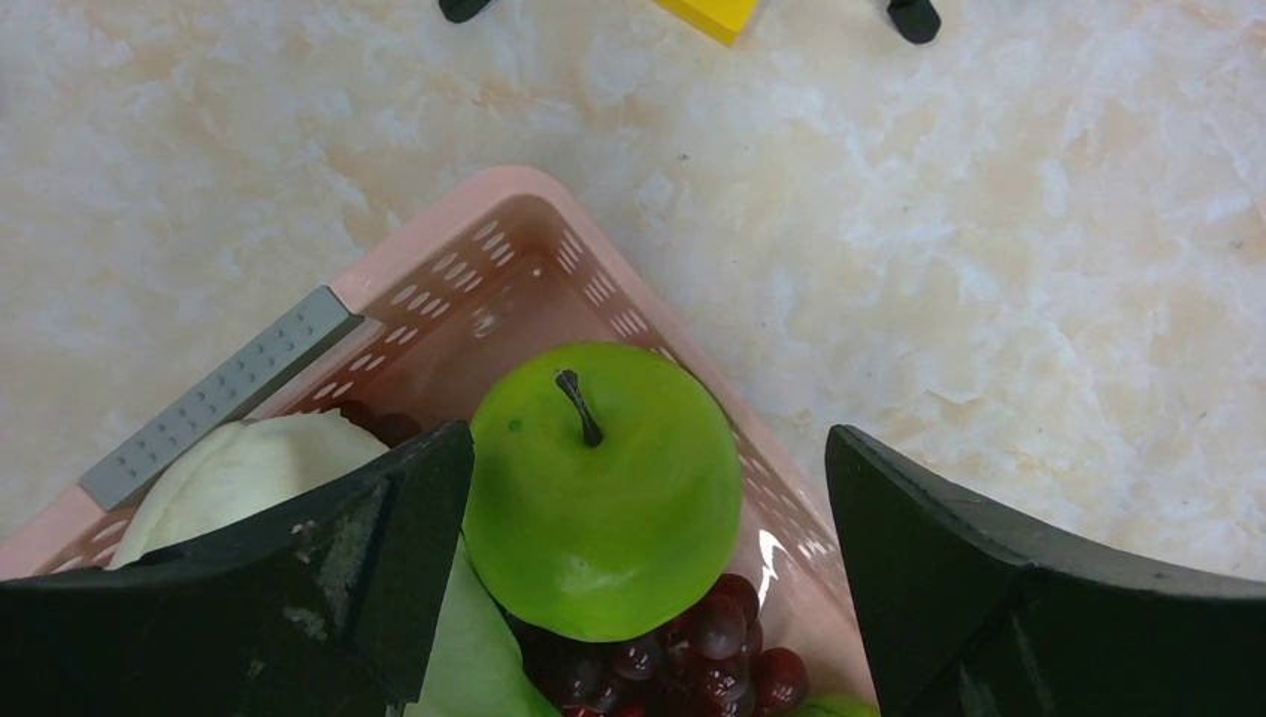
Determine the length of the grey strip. approx. 7.9 cm
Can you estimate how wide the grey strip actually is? approx. 1.3 cm
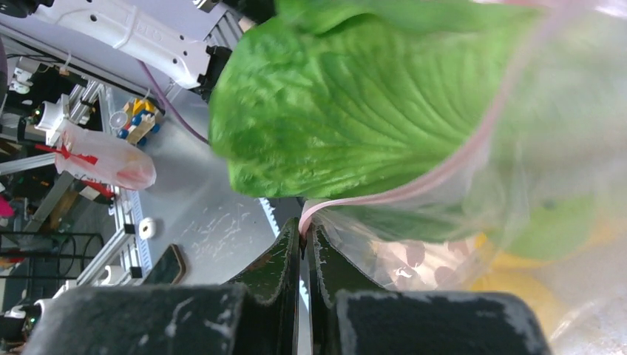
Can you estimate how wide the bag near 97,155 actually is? approx. 11.0 cm
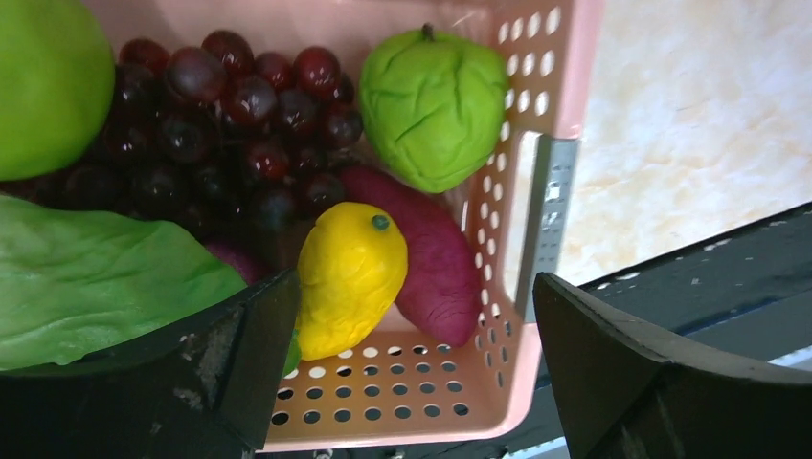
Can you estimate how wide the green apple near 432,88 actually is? approx. 6.2 cm
